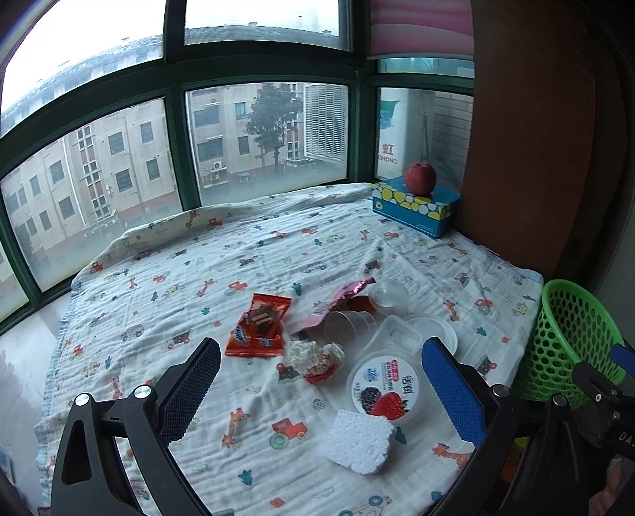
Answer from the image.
- Please estimate how far the red apple at [420, 178] lies from the printed cloth at [190, 286].
- I get 22.7 inches.
- Checking: how far is the blue tissue box at [416, 207] from the yogurt lid at [382, 389]?
- Close to 18.3 inches.
- Is the orange snack packet at [259, 326] nearer than 8 inches to the camera or not?
- no
- what is distance of the blue tissue box at [416, 207] to the camera
- Depth: 22.5 inches.
- How far from the orange snack packet at [259, 326] is the white foam block at [360, 445]?
- About 8.2 inches apart.
- Which is farther out, the printed cloth at [190, 286] or the pink wrapper at [340, 304]?
- That would be the printed cloth.
- hey which is further back, the point at [200, 464] or the red apple at [420, 178]
- The red apple at [420, 178] is more distant.
